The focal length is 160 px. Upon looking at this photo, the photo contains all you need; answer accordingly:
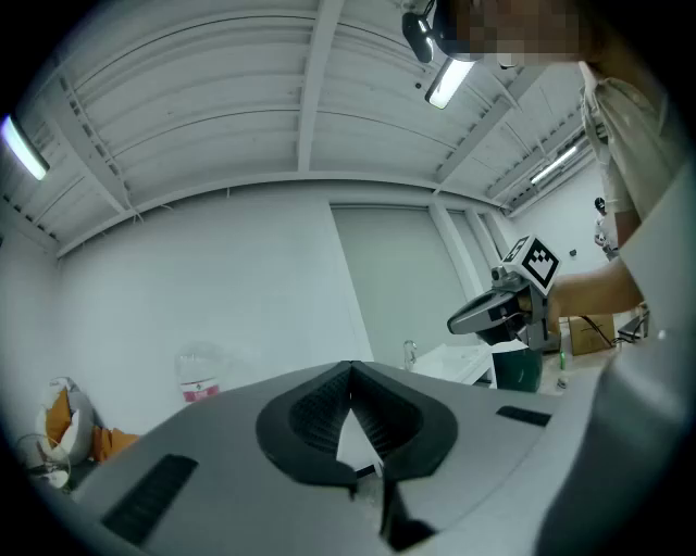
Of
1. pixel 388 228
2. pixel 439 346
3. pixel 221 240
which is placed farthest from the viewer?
pixel 388 228

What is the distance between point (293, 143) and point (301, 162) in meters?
0.217

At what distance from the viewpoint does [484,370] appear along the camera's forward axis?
85.4 centimetres

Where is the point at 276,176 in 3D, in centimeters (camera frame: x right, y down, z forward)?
(-68.5, -98.8, 134.8)

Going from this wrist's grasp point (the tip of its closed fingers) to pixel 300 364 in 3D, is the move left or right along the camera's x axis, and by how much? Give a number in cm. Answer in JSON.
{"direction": "left", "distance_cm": 34.3}

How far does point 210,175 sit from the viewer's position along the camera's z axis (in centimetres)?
113.4

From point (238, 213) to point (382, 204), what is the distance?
1674 millimetres

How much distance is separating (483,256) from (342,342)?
111.94 inches

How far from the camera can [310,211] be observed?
1.510 meters

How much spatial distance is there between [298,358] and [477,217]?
11.494 feet

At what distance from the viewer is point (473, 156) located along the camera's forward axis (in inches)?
68.91

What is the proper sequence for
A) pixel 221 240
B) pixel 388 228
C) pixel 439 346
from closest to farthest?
1. pixel 221 240
2. pixel 439 346
3. pixel 388 228

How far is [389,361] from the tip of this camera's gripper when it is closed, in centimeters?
150.7

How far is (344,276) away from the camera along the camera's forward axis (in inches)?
53.85

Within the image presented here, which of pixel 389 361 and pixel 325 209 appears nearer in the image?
pixel 389 361

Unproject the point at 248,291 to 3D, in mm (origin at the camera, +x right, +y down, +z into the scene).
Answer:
(-750, 93, 1121)

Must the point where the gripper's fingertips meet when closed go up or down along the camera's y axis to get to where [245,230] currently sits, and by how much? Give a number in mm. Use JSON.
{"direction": "up", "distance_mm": 480}

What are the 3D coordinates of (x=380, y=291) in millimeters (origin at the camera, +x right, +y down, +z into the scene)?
(314, 122, 1603)

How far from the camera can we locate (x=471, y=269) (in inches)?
75.00

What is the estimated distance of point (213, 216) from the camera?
4.030ft

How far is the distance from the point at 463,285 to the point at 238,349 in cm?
254.4

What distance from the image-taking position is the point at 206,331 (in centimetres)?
93.9

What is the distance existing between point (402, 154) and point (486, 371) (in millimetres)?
2359

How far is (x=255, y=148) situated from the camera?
113.7 centimetres

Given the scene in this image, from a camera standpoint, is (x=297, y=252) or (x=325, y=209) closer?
(x=297, y=252)

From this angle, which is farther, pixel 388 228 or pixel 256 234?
pixel 388 228

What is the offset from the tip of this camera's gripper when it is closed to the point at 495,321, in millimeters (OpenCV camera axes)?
(197, 7, 71)
